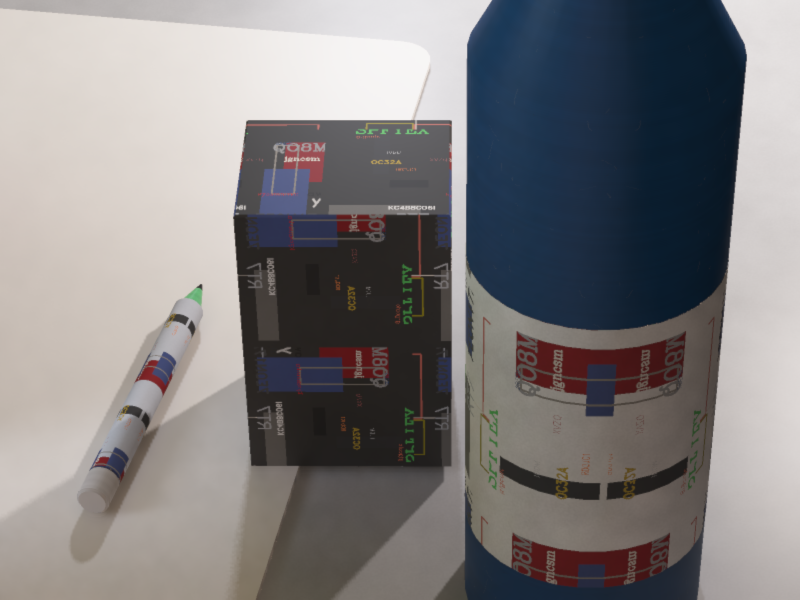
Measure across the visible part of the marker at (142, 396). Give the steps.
Physical span ~ 1.3 cm
Opposite edges: (130, 390), (158, 404)
Apparent span = sqrt((158 - 130)**2 + (404 - 390)**2) = 31 px
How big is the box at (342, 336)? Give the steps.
Physical span ~ 13.7 cm
Opposite edges: (342, 120), (342, 465)
Apparent span = 465 - 120 = 345 px
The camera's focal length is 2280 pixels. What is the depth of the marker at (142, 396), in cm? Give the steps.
Distance from the camera = focal length * physical span / apparent span = 2280 * 1.3 / 31 = 95.6 cm
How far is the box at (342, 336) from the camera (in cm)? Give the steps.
Distance from the camera = focal length * physical span / apparent span = 2280 * 13.7 / 345 = 90.5 cm
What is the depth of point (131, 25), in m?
1.182
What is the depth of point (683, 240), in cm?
71.7
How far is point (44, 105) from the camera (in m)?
1.123
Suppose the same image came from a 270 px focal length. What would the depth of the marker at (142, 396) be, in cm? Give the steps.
Distance from the camera = focal length * physical span / apparent span = 270 * 1.3 / 31 = 11.3 cm
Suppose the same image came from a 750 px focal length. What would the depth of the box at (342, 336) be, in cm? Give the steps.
Distance from the camera = focal length * physical span / apparent span = 750 * 13.7 / 345 = 29.8 cm
